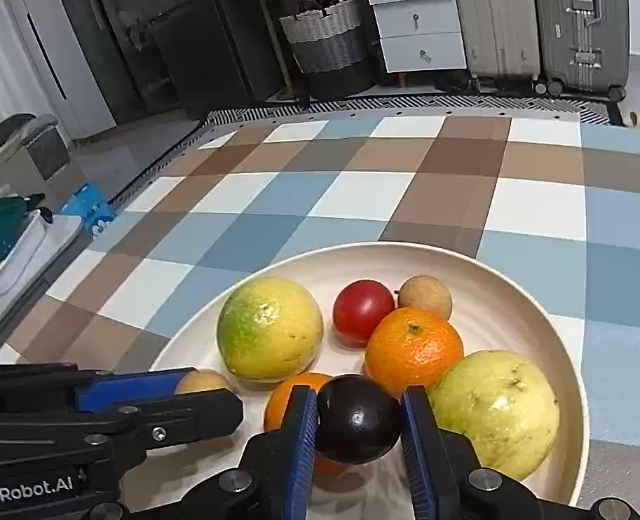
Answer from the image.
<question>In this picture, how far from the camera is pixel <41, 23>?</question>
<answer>It's roughly 2.548 meters from the lens.</answer>
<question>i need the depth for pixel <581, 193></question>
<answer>It's 0.260 meters away.</answer>
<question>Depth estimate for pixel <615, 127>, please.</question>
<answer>Roughly 0.318 meters from the viewpoint.</answer>
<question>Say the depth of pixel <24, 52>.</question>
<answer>About 2.770 meters.</answer>
